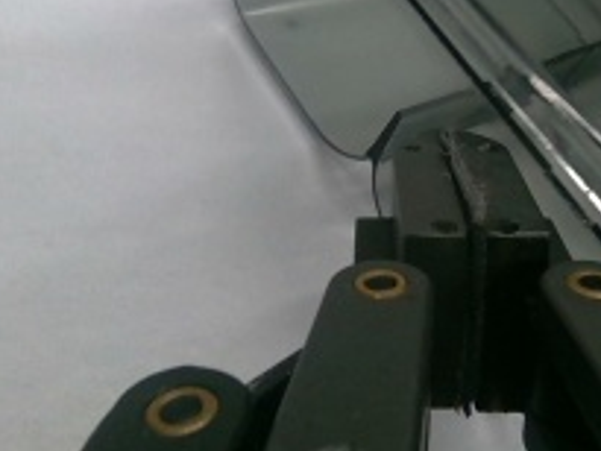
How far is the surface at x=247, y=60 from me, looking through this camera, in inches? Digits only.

5.7

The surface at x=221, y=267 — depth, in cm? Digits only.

11.9

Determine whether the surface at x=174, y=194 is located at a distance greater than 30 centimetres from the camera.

Nope.

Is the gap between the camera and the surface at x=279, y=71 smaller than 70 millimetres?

Nope.

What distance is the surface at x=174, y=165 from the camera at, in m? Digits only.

0.127

